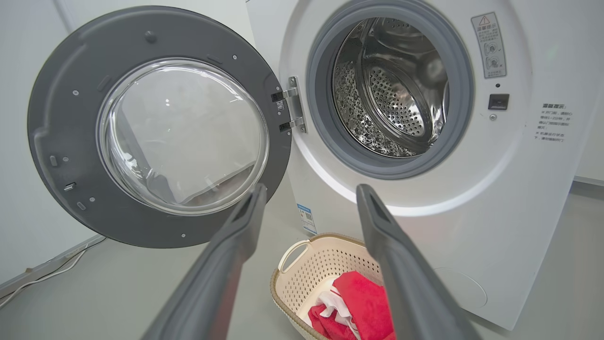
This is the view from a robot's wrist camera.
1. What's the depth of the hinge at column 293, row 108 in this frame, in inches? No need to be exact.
22 inches
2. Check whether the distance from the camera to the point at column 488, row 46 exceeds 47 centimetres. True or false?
false
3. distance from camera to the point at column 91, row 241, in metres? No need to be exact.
0.99 metres
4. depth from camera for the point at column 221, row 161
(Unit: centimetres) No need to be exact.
45 centimetres
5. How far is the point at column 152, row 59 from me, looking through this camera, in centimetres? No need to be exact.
36 centimetres
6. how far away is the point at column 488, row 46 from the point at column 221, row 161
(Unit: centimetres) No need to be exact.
44 centimetres
